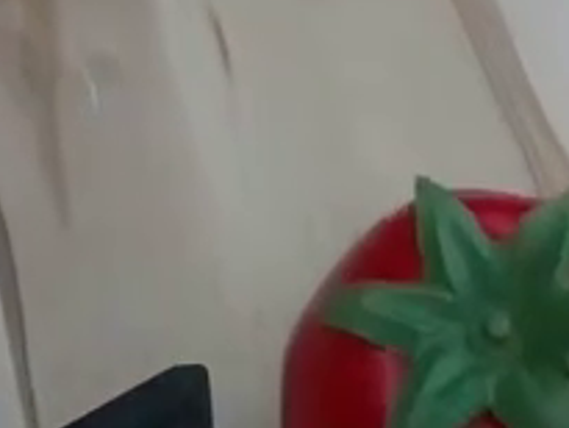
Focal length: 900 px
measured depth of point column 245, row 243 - 19.4 cm
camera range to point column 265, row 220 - 19.7 cm
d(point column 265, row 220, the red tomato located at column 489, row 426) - 8.7 cm
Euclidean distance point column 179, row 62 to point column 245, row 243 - 4.6 cm
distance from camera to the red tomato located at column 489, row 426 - 12.0 cm
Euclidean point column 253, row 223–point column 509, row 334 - 8.2 cm
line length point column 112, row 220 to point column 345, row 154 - 5.3 cm
